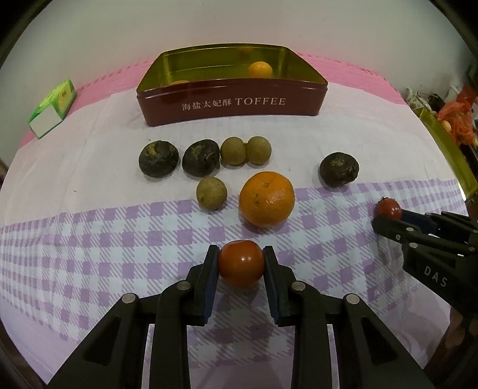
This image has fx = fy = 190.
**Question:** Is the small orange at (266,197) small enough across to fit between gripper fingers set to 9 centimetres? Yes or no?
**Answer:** yes

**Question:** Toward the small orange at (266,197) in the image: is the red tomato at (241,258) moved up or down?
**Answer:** up

